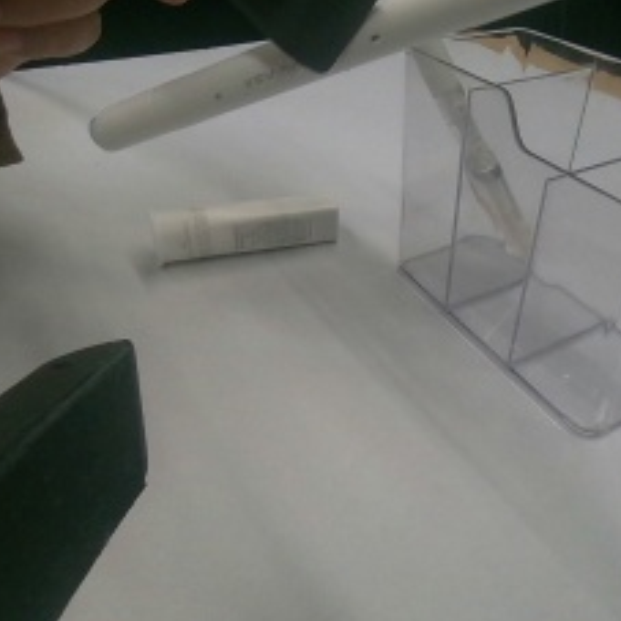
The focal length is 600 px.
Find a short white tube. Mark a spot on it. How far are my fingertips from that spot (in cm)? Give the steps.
Where the fingertips would meet: pixel (407, 357), depth ≈ 11.2 cm
Short white tube: pixel (244, 228), depth ≈ 28.3 cm
Forward = object depth − fingertip depth = 28.3 − 11.2 = 17.1 cm
Right of the fingertips ≈ -6.4 cm
Down from the fingertips ≈ -5.1 cm
Total distance = √(forward² + right² + down²) = √(17.1² + (-6.4)² + (-5.1)²) = 19.0 cm
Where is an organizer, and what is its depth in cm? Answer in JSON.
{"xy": [603, 253], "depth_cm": 17.0}
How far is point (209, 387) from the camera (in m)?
0.223
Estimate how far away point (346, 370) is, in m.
0.231
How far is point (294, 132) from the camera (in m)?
0.416
